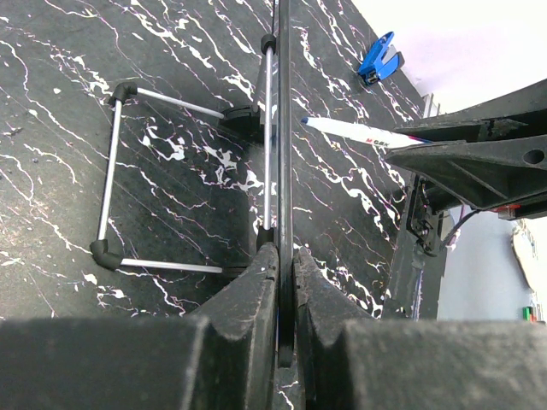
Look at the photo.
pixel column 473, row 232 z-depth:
28.9 inches
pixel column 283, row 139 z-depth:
5.9 inches
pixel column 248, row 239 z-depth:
14.3 inches
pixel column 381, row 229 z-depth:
20.4 inches
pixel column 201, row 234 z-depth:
13.0 inches
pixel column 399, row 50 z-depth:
29.2 inches
